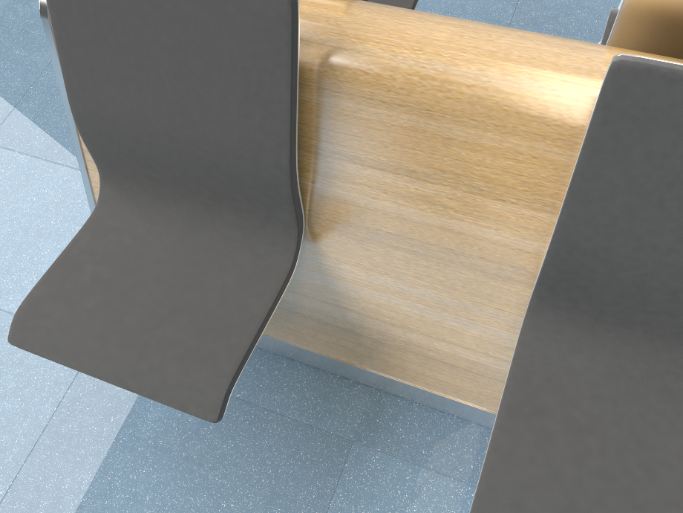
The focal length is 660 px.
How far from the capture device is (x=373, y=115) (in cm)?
116

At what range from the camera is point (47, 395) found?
1679mm

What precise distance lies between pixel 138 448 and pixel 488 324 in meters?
0.89

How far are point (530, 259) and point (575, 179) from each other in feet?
0.78

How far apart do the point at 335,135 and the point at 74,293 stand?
634mm

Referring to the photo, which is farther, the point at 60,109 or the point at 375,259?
the point at 60,109

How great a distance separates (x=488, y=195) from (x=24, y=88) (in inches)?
70.9

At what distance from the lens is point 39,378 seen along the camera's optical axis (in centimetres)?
170

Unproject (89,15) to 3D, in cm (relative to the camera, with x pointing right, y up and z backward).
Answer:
(-45, 43, -117)

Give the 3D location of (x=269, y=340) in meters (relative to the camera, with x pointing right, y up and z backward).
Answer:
(-0.18, -0.21, -1.66)

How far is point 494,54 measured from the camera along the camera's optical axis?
3.50 feet

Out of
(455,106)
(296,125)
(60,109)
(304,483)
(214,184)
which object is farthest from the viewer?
(60,109)

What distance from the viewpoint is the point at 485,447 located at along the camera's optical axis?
60.1 inches

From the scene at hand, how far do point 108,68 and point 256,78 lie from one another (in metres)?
0.31

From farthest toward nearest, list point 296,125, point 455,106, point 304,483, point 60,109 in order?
point 60,109 → point 304,483 → point 296,125 → point 455,106

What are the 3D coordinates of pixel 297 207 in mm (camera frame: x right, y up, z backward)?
(-87, 97, -1296)

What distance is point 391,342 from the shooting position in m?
1.50

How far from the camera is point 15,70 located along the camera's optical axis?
231 centimetres

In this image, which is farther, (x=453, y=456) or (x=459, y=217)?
(x=453, y=456)

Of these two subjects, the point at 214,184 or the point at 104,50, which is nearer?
the point at 104,50

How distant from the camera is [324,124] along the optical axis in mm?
1205

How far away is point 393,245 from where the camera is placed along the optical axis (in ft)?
4.33

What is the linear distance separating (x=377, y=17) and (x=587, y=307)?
2.07ft
